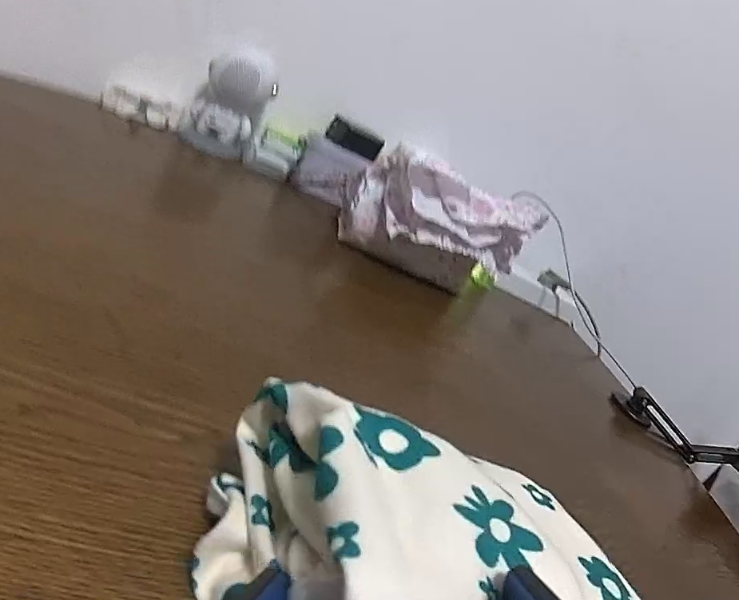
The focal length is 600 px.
lens-to-pixel <606, 197> distance	893 millimeters.
lens-to-pixel <371, 282> distance	544 millimeters.
further back: pixel <666, 570> or pixel <595, 33>	Pixel <595, 33>.
pixel <40, 416> distance from lens	205 millimeters.
distance from camera to pixel <633, 18>	758 millimeters.
